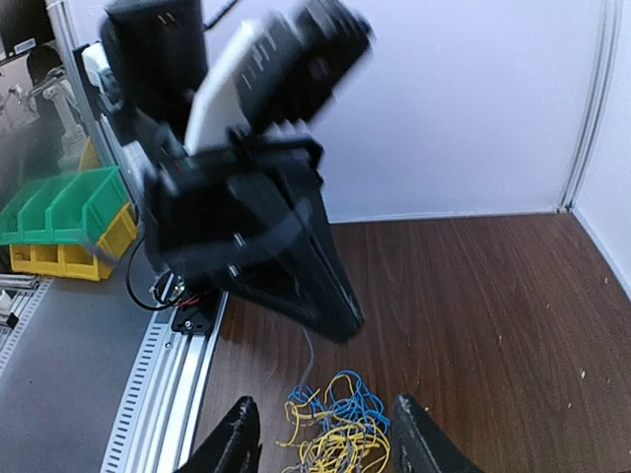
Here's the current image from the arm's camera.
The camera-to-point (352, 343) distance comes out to 44cm.
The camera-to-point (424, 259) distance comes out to 54cm.
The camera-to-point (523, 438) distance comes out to 30cm.
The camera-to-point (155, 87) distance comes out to 16cm.
